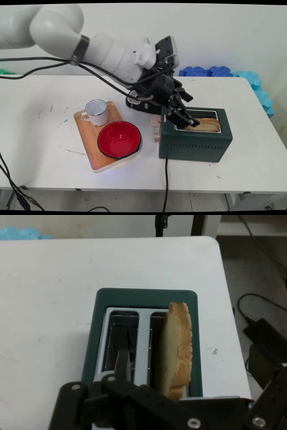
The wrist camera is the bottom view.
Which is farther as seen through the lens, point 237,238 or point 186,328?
point 237,238

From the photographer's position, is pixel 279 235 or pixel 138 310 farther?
pixel 279 235

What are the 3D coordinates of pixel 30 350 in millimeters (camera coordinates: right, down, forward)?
(-201, 50, 484)

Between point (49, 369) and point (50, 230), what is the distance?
2.081 ft

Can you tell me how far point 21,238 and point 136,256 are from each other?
1.631 ft

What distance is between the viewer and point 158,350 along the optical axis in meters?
0.342

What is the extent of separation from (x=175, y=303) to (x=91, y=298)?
30.3cm

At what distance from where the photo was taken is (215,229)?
1082mm

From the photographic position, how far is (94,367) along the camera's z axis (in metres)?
0.292

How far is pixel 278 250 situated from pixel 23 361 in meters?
1.419

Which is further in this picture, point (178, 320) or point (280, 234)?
point (280, 234)

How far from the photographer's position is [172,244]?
63.3cm

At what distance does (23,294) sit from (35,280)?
0.041 m

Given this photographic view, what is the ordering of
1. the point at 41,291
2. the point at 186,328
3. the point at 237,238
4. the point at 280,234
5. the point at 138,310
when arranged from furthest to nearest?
1. the point at 237,238
2. the point at 280,234
3. the point at 41,291
4. the point at 138,310
5. the point at 186,328

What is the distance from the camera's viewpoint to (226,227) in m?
1.245

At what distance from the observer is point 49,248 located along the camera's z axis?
2.057 ft

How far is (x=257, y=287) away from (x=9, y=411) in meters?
1.219

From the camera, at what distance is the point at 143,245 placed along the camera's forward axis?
2.066ft

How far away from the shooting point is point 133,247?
62.6cm

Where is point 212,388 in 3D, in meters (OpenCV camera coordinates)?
(0.111, 0.108, 0.443)

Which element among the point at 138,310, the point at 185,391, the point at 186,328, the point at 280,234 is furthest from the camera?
the point at 280,234

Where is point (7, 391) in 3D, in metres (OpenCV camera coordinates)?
(-0.222, 0.113, 0.445)

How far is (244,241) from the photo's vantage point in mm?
1507
